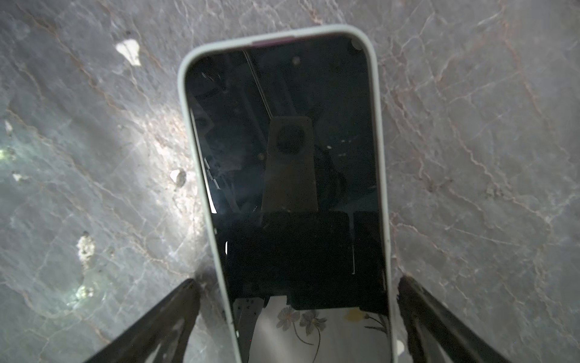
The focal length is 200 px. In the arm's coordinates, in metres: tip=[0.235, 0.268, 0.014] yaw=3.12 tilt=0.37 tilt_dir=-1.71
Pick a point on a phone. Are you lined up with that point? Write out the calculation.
Phone: at (281, 97)
Going straight down, the gripper lands at: (295, 286)
Error right in the image ≈ -0.006 m
Error up in the image ≈ 0.081 m
Image right, in the arm's axes = (cos(yaw), sin(yaw)) = (cos(3.12), sin(3.12)) = (-1.000, 0.022)
Image up, in the arm's axes = (-sin(yaw), cos(yaw)) = (-0.022, -1.000)
Move = error right × image right + error up × image up = -0.006 × (-1.000, 0.022) + 0.081 × (-0.022, -1.000) = (0.004, -0.081) m
Goal = tip + move = (0.235, 0.268) + (0.004, -0.081) = (0.239, 0.187) m
Distance to move = √(0.004² + (-0.081)²) = 0.081 m
Lined up (within 0.02 m)? 0.081 ≥ 0.02, so no
